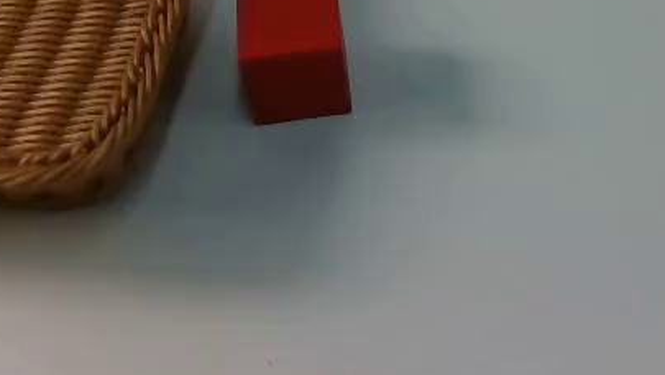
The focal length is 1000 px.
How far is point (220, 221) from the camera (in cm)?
46.0
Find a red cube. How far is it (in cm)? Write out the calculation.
Position in the image: (288, 20)
Endpoints: (239, 57), (343, 44)
Apparent size = sqrt((343 - 239)^2 + (57 - 44)^2) = 105 px
Real size ≈ 4.8 cm
Distance = focal length * real size / apparent size = 1000 * 4.8 / 105 = 45.7 cm
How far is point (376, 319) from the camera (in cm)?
42.2
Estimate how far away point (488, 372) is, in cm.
40.5
